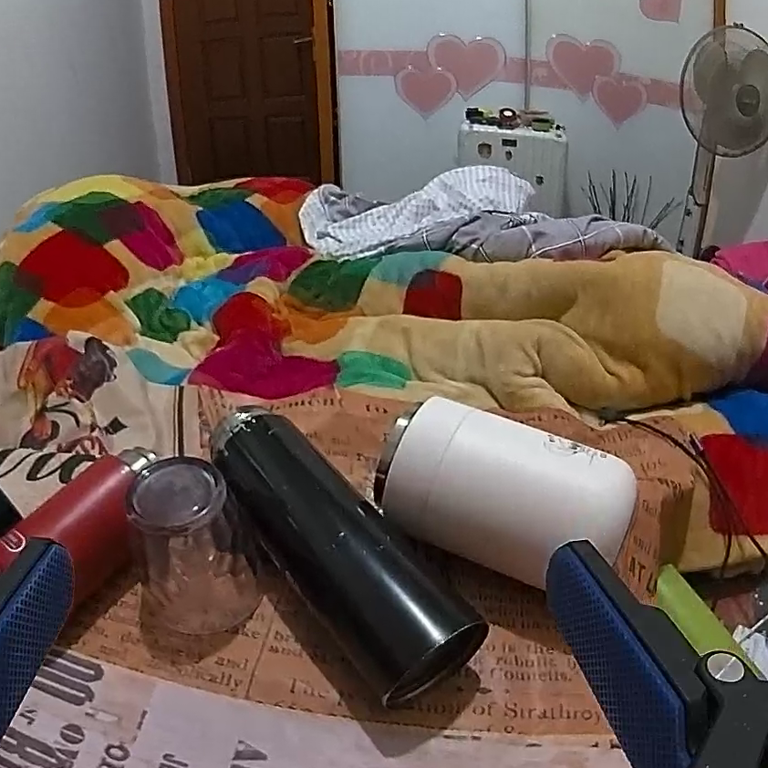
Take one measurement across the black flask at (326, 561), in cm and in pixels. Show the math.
Physical span ≈ 5.6 cm
Edge pixels: (298, 589), (378, 511)
Span in the image = √((378 - 298)² + (589 - 511)²) = 112 px
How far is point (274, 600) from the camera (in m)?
0.303
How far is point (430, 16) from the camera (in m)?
1.620
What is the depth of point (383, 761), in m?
0.220
